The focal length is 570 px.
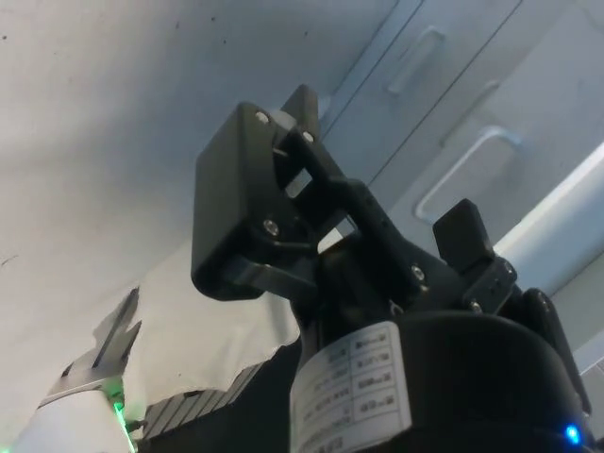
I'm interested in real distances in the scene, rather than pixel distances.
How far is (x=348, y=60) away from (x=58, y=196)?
0.962ft

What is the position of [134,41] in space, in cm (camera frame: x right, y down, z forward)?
(-11.8, -13.5, 40.2)

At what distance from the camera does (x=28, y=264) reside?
51.3 cm

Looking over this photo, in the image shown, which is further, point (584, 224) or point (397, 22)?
point (397, 22)

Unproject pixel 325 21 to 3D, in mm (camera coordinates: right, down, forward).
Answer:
(18, -186, 499)

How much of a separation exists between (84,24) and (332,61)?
0.24 meters

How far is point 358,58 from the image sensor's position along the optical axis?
0.57 m

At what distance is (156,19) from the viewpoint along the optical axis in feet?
1.31

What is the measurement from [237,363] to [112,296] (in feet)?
1.46

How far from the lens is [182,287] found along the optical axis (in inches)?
28.18

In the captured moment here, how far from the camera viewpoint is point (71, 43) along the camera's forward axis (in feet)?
1.23

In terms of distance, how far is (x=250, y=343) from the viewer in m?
1.00

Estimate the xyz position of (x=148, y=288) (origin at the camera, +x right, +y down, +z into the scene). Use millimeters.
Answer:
(-179, 59, 662)

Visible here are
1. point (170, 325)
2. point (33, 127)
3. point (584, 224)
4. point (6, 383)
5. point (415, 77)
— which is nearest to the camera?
point (33, 127)

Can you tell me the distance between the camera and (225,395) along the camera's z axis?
46.23 inches

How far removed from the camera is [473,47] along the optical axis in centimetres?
49.4

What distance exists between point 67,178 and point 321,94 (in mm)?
253

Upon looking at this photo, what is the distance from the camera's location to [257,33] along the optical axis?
463 mm

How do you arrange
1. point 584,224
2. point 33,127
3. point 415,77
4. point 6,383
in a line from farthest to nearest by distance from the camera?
1. point 6,383
2. point 415,77
3. point 584,224
4. point 33,127

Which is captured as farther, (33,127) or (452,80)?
(452,80)

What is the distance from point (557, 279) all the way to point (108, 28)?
0.38 m

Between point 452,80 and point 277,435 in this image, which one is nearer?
point 452,80

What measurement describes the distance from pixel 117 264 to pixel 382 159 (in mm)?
286
